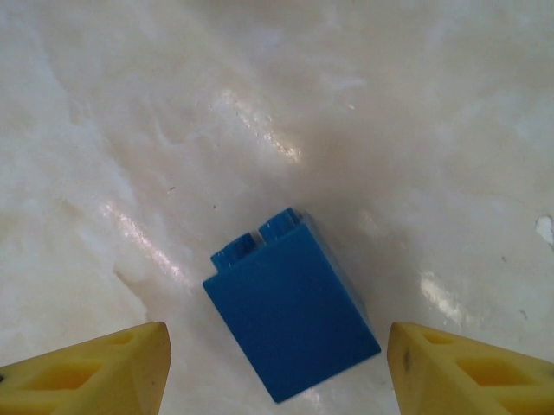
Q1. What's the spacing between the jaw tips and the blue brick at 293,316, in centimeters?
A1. 1.2 centimeters

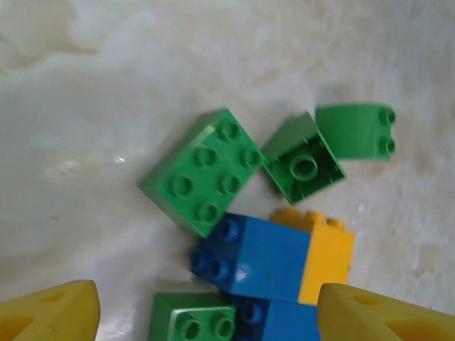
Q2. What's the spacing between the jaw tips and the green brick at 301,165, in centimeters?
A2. 10.1 centimeters

